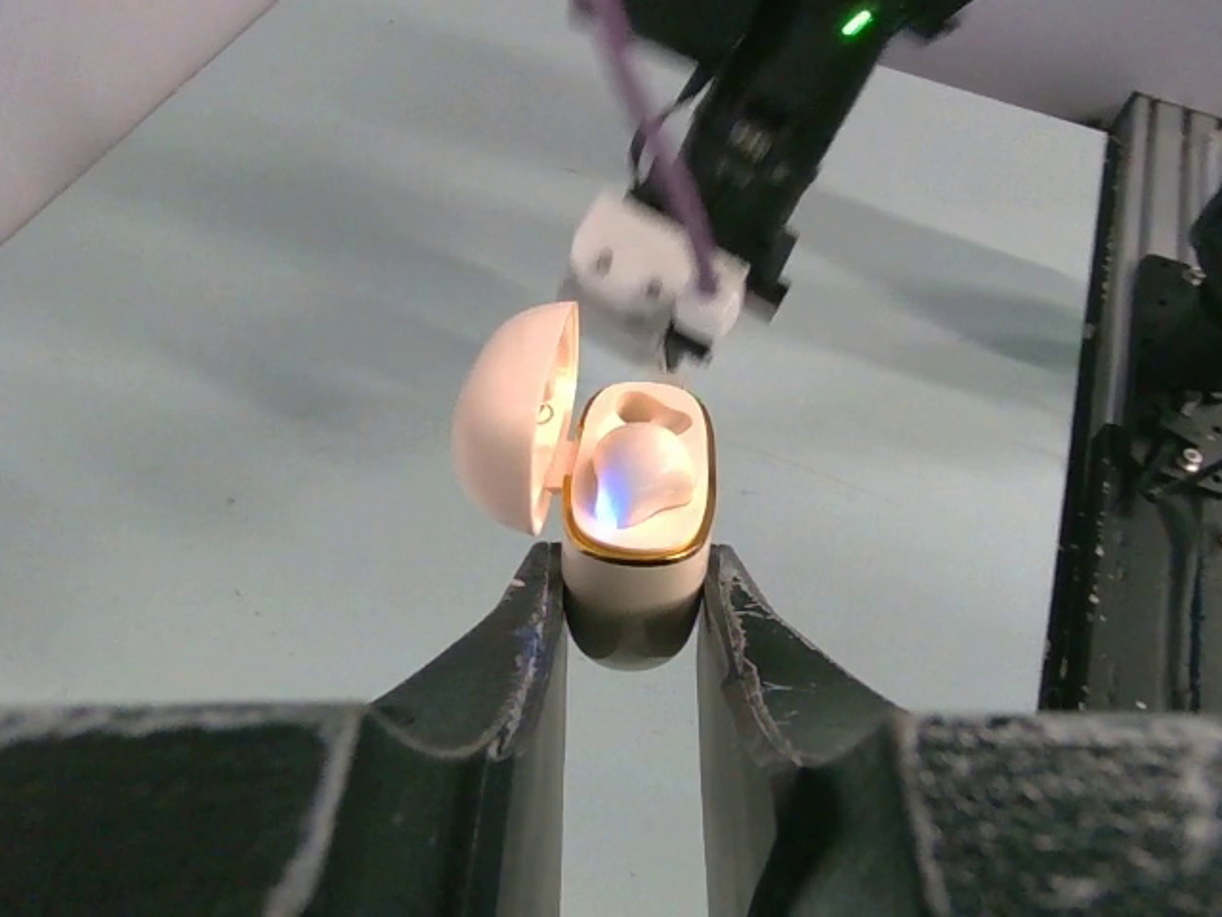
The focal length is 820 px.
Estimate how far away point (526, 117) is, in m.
0.647
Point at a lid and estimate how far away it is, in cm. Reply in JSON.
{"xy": [514, 402], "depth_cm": 11.4}
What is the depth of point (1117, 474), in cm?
51.3
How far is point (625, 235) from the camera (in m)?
0.297
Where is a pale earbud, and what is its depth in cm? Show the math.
Pixel: (638, 459)
Opposite edges: (598, 488), (686, 451)
Apparent size = √((686 - 598)² + (488 - 451)²) = 95 px
True size ≈ 1.4 cm
Distance = focal length × true size / apparent size = 820 × 1.4 / 95 = 12.1 cm
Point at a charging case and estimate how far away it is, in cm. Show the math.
Pixel: (632, 568)
Opposite edges: (497, 330), (696, 602)
Apparent size = √((696 - 497)² + (602 - 330)²) = 337 px
True size ≈ 5.0 cm
Distance = focal length × true size / apparent size = 820 × 5.0 / 337 = 12.2 cm
